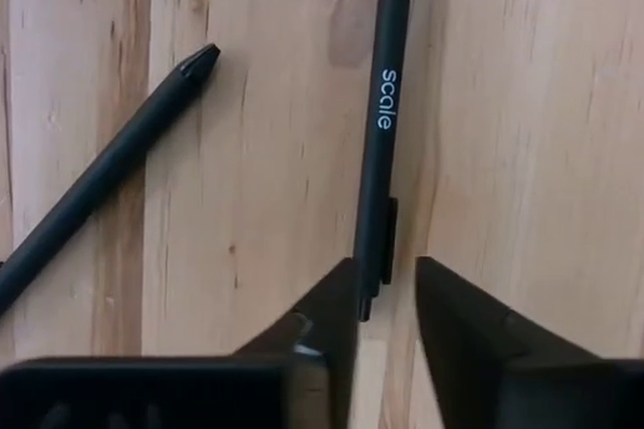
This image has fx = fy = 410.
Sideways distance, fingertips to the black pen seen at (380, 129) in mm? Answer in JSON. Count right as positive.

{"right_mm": -3}

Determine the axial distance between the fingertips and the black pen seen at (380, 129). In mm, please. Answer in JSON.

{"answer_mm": 25}

